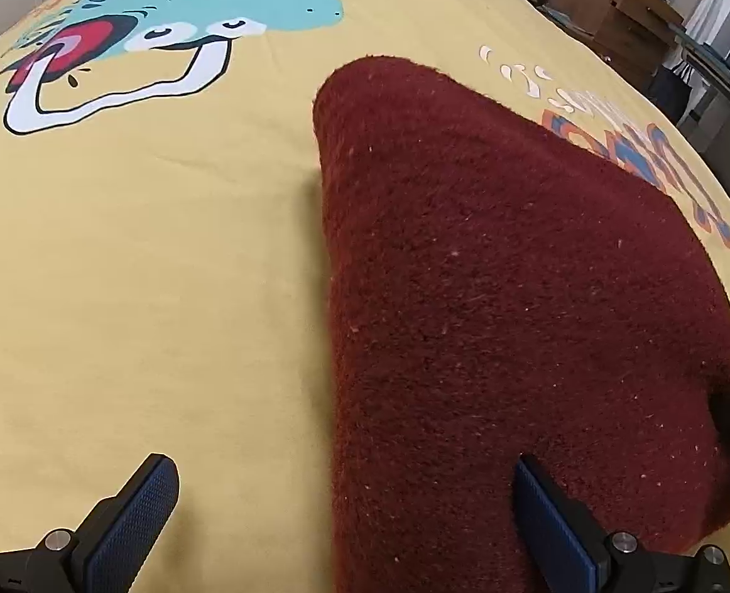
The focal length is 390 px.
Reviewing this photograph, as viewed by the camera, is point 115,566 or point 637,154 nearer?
point 115,566

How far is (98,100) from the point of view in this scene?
0.238 m

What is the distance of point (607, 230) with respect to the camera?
0.128 metres

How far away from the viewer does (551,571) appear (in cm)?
6.7

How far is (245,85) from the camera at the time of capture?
10.27 inches

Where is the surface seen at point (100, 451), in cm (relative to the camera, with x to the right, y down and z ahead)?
(-11.0, 6.2, 12.4)

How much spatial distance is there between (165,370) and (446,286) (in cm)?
11.9

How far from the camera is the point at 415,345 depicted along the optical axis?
0.356 ft

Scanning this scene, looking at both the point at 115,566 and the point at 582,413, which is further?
the point at 582,413

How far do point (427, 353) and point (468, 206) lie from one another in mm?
51

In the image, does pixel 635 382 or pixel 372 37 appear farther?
pixel 372 37

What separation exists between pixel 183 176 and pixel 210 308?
93 mm

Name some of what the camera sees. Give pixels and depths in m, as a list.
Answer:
- dark red knitted garment [511, 298]: 0.113 m
- yellow bedspread [84, 298]: 0.155 m

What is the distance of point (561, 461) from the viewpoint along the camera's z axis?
9.8 centimetres

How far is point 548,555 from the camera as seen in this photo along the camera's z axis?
0.231 ft

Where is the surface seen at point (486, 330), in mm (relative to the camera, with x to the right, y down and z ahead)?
(35, 9, 109)

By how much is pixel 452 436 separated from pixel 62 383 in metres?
0.165

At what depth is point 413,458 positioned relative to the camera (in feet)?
0.315
